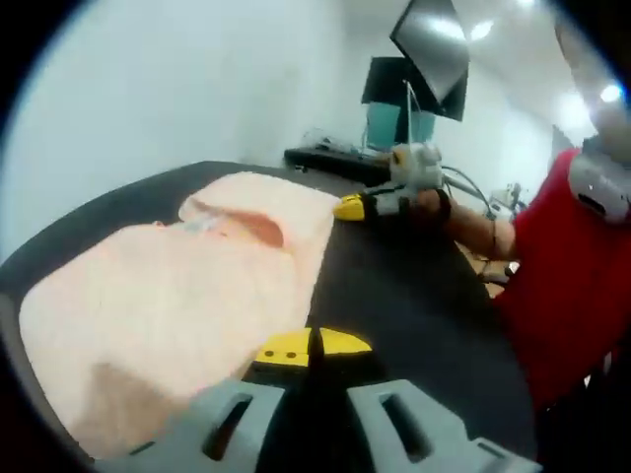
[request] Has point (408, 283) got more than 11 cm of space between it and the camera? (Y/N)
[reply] Y.
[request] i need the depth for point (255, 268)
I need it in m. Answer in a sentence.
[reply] Looking through the camera, point (255, 268) is about 0.155 m away.
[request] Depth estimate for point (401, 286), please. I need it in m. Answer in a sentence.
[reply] Point (401, 286) appears at a camera distance of 0.177 m.
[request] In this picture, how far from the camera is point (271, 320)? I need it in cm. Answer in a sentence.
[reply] Point (271, 320) has a depth from the camera of 11.8 cm.
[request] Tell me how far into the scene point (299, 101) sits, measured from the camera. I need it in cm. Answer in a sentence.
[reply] The distance from the camera to point (299, 101) is 107.1 cm.
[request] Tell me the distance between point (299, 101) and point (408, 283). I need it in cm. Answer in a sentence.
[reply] Measured in 3D, the distance from point (299, 101) to point (408, 283) is 126.6 cm.
